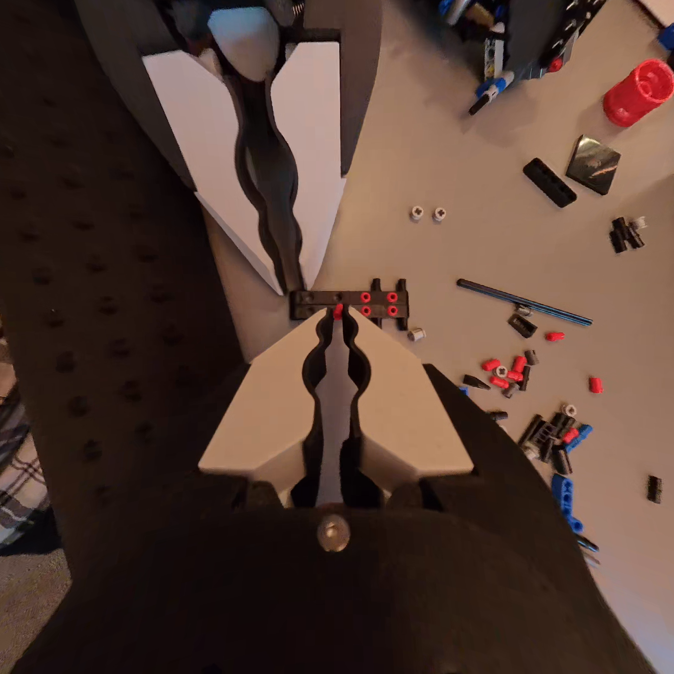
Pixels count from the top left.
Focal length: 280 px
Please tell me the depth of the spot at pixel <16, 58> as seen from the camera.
139 mm
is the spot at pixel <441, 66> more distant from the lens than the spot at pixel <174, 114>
yes
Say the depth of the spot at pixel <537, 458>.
181 mm
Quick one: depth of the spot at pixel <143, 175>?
145 mm
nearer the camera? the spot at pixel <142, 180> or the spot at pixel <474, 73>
the spot at pixel <142, 180>
